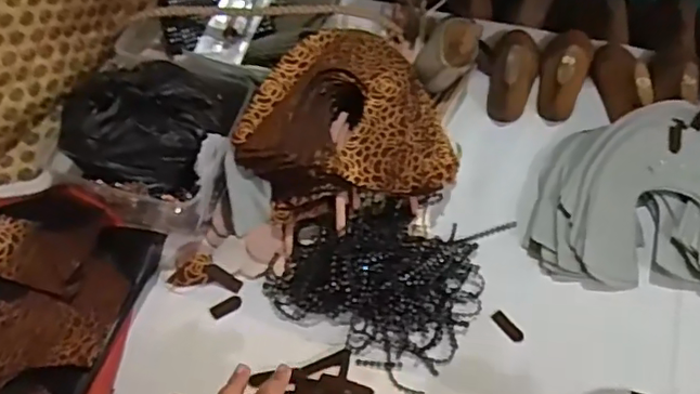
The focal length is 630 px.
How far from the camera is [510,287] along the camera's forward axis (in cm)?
54.6

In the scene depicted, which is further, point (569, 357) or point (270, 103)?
point (270, 103)

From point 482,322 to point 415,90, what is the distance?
22.0 cm

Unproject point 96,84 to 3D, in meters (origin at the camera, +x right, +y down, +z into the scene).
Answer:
(-0.223, -0.099, 0.551)

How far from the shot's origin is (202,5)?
691 mm

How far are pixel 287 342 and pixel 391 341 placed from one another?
8.6 cm

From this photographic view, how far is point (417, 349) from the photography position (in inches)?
20.12

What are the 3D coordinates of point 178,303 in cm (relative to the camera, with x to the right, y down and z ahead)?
(-14.9, 9.3, 54.4)

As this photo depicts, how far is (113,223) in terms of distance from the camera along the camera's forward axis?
569mm

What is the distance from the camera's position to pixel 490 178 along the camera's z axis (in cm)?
62.4

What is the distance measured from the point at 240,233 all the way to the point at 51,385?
0.191m

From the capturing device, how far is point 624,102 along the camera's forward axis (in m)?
0.634

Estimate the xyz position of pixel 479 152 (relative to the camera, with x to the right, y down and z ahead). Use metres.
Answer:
(0.134, -0.047, 0.647)

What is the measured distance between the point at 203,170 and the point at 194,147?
2.5 cm

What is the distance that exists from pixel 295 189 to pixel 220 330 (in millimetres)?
136

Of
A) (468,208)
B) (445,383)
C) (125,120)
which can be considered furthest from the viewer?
(468,208)

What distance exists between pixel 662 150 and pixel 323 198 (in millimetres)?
327

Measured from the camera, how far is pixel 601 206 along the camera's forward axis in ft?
1.879

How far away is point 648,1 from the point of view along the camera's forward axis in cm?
89.1

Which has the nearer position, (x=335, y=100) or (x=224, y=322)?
(x=224, y=322)

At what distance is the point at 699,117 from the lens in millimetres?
604

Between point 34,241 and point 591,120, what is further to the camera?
point 591,120

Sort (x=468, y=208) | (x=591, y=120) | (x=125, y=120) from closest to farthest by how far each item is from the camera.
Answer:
(x=125, y=120) < (x=468, y=208) < (x=591, y=120)
